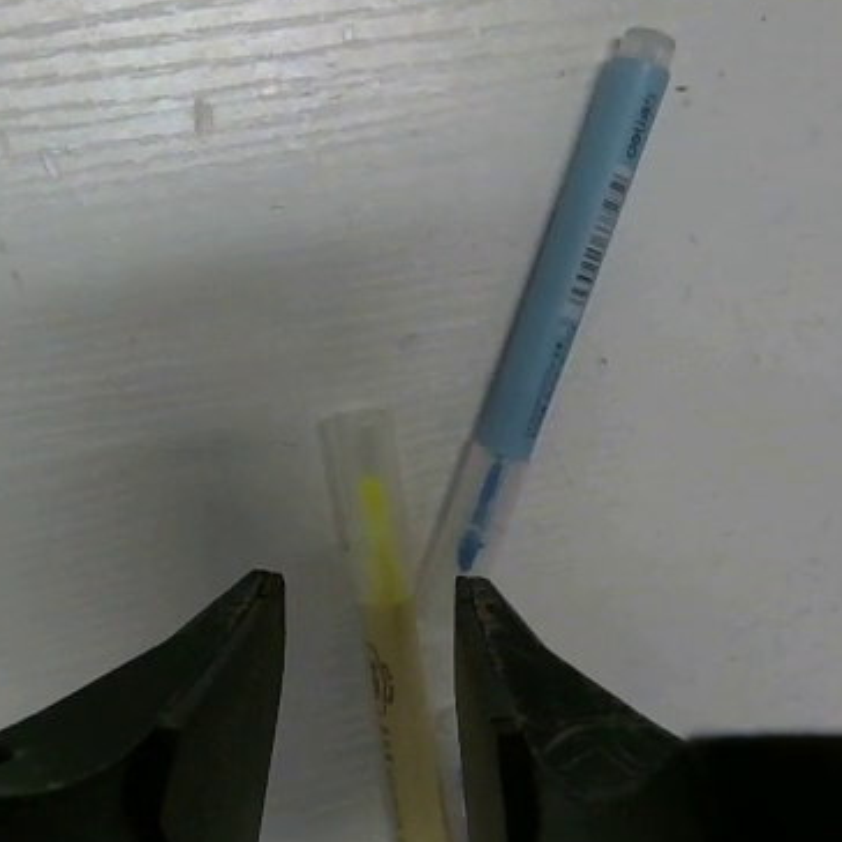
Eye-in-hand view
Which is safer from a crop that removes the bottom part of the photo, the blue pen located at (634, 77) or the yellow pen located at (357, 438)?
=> the blue pen
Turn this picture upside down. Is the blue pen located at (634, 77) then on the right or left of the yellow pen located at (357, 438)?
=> left
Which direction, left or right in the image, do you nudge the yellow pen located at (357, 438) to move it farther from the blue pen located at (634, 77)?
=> left
